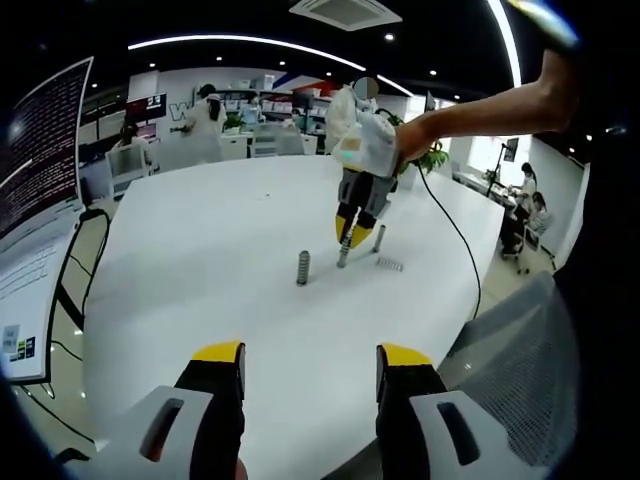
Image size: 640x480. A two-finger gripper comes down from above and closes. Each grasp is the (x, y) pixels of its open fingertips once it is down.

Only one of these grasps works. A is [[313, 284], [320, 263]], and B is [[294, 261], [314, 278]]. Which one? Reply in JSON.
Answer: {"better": "B", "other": "slips"}

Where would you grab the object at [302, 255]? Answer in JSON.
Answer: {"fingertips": [[290, 274], [314, 265]]}

